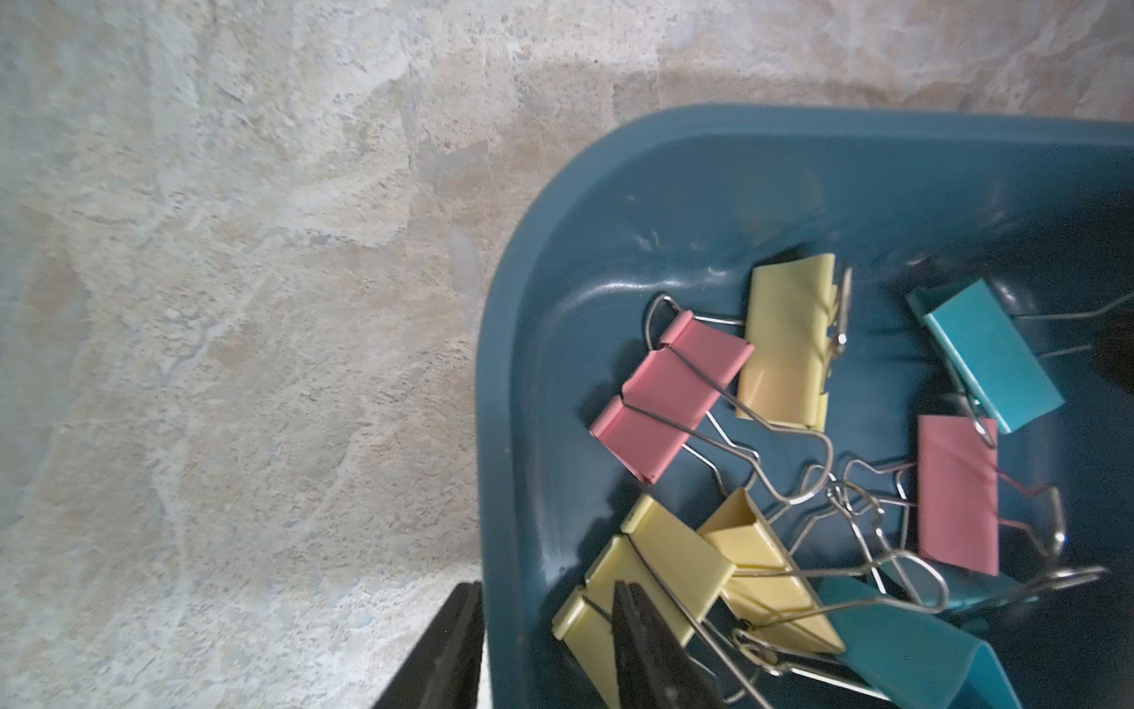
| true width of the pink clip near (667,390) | 2.5 centimeters. |
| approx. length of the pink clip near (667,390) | 5.0 centimeters. |
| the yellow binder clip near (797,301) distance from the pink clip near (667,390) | 4.8 centimeters. |
